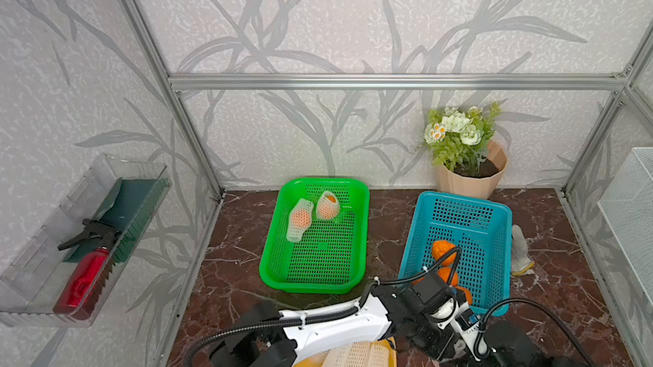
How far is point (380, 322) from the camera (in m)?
0.570
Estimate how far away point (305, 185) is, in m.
1.118
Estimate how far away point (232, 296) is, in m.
0.983
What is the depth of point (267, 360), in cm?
44.5
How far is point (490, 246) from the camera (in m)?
1.075
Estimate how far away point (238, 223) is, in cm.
114.6
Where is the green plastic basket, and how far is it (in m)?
(332, 255), 1.054 m
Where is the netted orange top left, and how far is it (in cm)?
(301, 215), 106.9 cm
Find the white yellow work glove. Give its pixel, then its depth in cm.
(523, 263), 104.0 cm
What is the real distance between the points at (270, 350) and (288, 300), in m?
0.541
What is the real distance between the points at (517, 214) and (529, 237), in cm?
9.9
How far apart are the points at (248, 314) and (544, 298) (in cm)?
79.3
